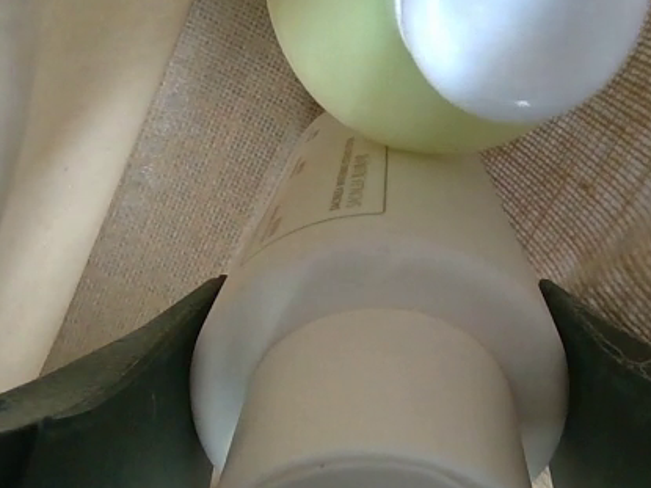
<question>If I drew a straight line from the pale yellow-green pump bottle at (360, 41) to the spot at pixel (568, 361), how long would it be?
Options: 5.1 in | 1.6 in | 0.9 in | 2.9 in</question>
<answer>2.9 in</answer>
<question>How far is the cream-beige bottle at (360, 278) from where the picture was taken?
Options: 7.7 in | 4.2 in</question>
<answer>4.2 in</answer>
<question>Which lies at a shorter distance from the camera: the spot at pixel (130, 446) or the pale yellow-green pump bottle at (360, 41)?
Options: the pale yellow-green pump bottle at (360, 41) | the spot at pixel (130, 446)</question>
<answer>the spot at pixel (130, 446)</answer>
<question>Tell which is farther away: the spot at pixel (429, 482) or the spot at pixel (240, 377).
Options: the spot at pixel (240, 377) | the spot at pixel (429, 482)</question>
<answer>the spot at pixel (240, 377)</answer>
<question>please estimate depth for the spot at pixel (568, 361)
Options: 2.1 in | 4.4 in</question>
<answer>4.4 in</answer>
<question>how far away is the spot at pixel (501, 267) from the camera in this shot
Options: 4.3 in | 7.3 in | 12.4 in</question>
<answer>4.3 in</answer>
